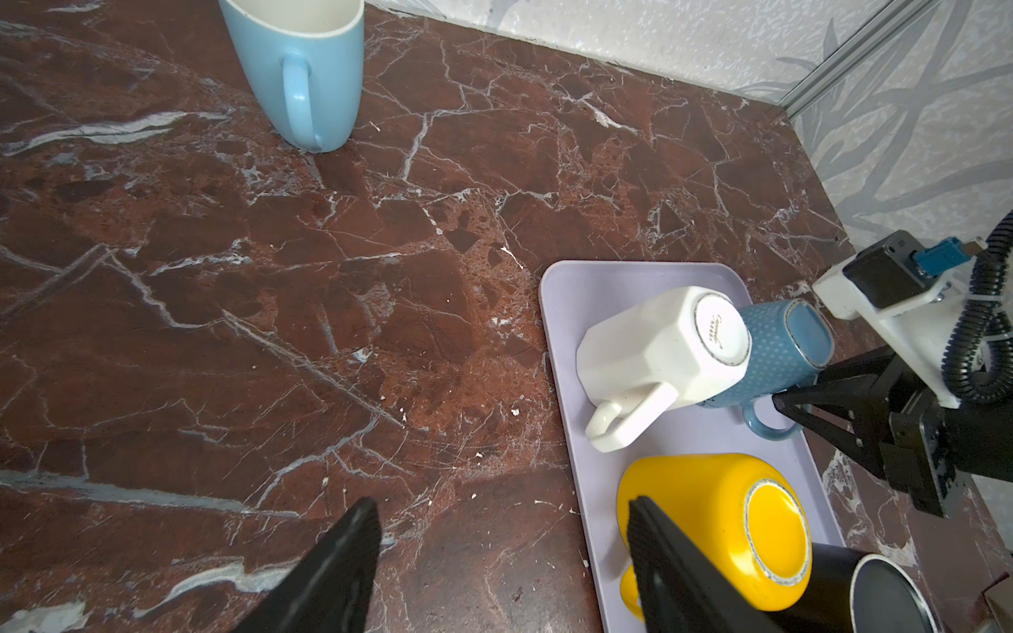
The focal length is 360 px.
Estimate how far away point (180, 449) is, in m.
0.207
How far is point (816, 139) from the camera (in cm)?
66.5
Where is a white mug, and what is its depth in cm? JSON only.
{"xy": [666, 354], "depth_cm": 23.0}
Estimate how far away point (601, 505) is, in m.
0.281
